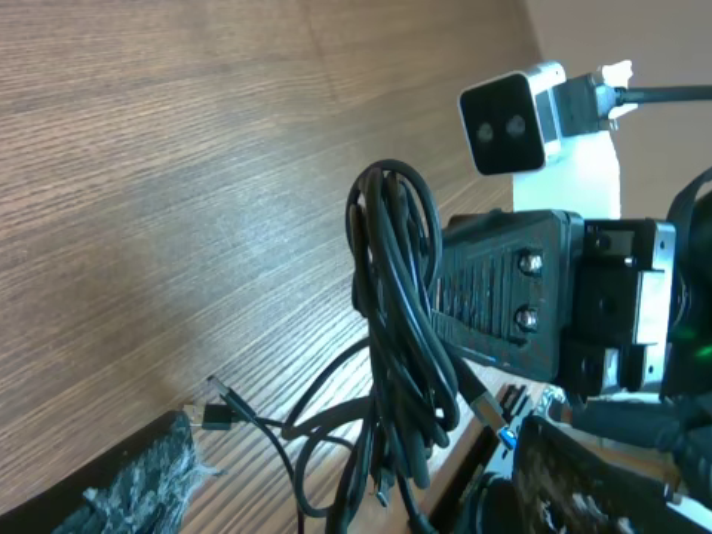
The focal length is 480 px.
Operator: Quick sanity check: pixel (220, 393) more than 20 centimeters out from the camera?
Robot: Yes
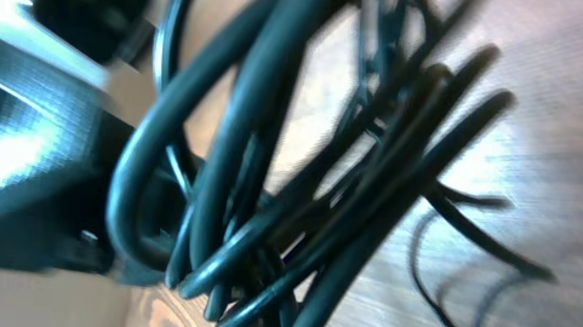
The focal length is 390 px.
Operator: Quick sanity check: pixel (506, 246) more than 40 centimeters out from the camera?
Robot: No
